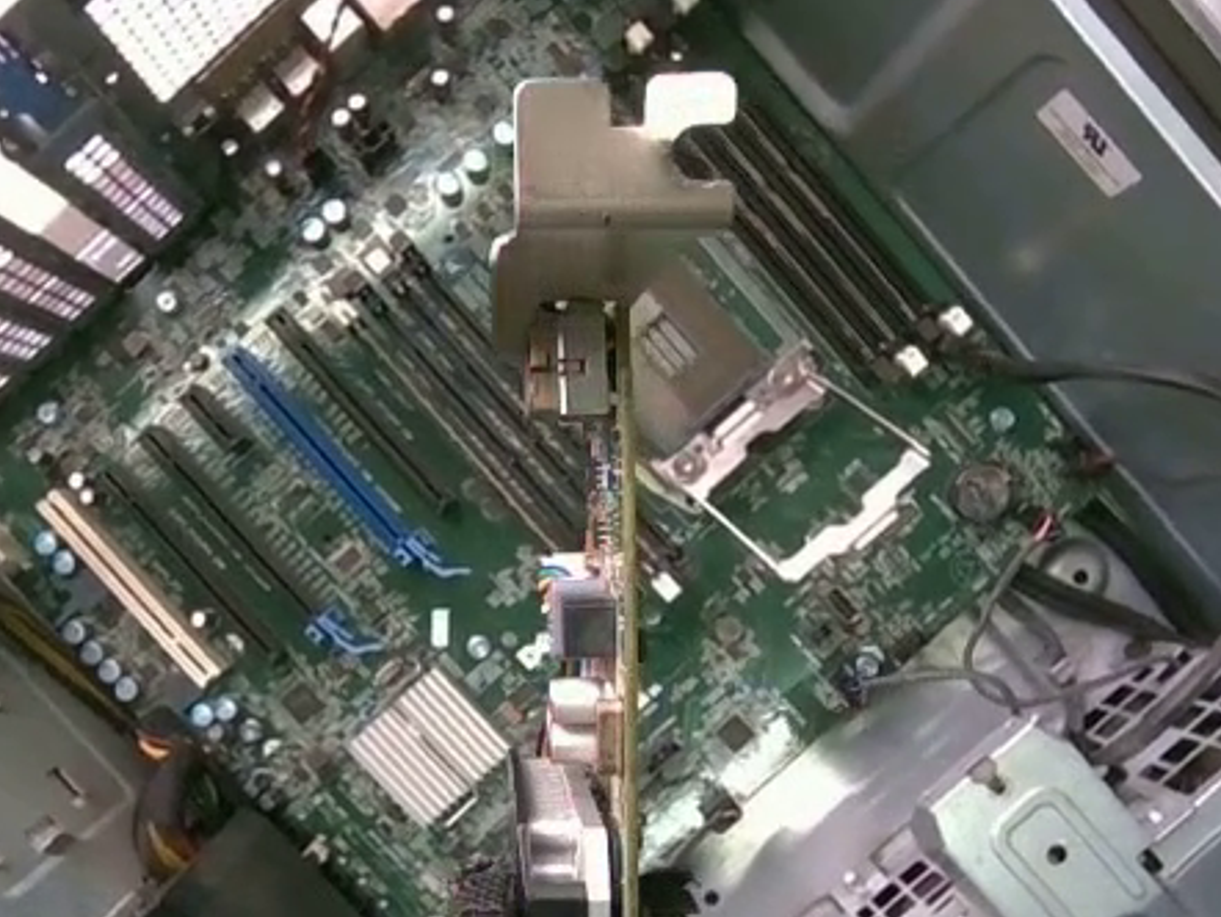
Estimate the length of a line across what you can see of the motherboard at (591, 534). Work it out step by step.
Actual size ≈ 29.9 cm
Edges: (211, 144), (801, 749)
Size in pixels = sqrt((801 - 211)^2 + (749 - 144)^2) = 845 px
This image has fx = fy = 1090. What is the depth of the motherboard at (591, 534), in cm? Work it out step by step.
Depth = focal length * actual size / size in pixels = 1090 * 29.9 / 845 = 38.6 cm
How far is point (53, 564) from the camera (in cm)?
38.6
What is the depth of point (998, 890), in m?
0.321
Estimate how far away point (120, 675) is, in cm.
38.6
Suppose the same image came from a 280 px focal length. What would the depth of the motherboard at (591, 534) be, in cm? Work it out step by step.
Depth = focal length * actual size / size in pixels = 280 * 29.9 / 845 = 9.9 cm
